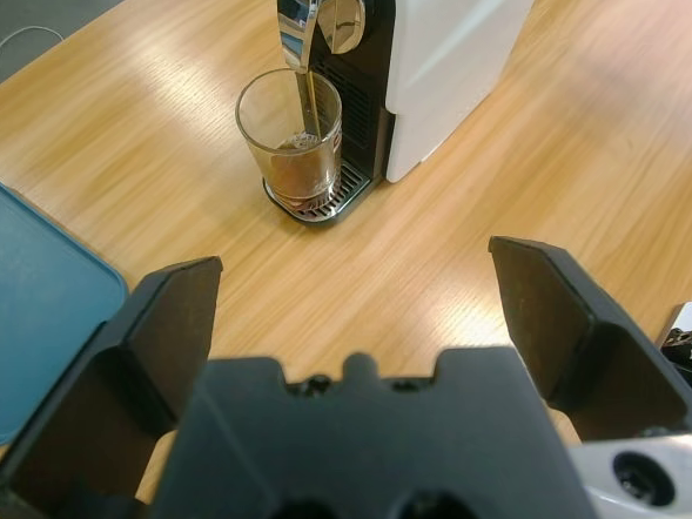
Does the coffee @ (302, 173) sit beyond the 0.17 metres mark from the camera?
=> yes
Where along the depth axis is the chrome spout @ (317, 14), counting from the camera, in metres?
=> 0.189 metres
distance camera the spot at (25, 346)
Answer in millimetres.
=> 290 millimetres
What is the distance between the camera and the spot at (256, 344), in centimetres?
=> 29.4 centimetres
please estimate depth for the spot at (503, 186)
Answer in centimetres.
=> 35.3 centimetres
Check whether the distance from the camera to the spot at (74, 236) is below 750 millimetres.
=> yes
